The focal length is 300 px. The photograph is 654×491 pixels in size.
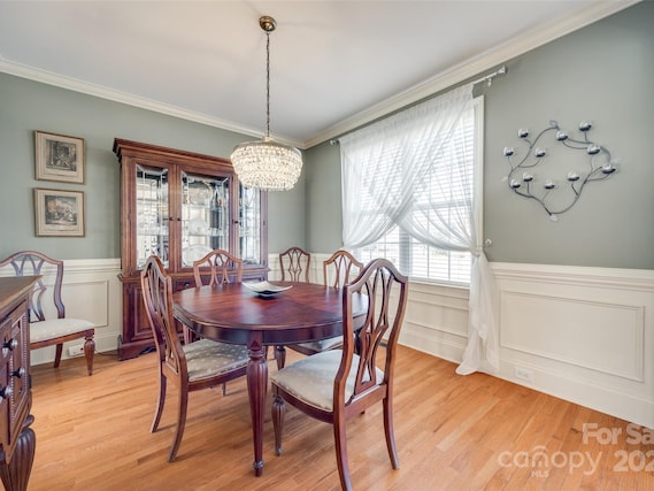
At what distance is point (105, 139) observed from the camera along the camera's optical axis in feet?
9.68

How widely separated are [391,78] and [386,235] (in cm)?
155

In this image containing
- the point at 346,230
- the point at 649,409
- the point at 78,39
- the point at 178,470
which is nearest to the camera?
the point at 178,470

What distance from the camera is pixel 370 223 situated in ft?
11.0

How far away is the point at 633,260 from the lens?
1770 millimetres

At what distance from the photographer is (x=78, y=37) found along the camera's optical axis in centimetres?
222

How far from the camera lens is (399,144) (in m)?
3.02

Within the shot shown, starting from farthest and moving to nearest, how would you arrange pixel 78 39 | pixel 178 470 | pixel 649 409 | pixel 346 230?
pixel 346 230 > pixel 78 39 > pixel 649 409 > pixel 178 470

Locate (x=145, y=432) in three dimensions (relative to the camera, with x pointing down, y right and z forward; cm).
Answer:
(107, -104, 172)

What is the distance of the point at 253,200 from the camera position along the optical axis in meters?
3.59

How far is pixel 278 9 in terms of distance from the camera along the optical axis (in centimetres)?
194

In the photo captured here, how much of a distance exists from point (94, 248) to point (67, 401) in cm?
143

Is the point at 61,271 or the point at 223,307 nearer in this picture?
the point at 223,307

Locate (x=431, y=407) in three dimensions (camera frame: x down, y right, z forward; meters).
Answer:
(1.08, 0.70, 1.95)

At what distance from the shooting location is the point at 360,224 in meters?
3.51

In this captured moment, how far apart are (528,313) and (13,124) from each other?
14.6ft

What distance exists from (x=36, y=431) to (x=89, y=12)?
259 cm

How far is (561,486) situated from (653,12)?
265 cm

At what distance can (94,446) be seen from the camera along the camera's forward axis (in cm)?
161

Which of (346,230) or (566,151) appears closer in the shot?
(566,151)

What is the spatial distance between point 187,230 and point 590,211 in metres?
3.43

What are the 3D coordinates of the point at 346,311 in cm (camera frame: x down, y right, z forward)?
(26, 8, 118)

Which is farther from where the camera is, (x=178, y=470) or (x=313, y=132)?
(x=313, y=132)
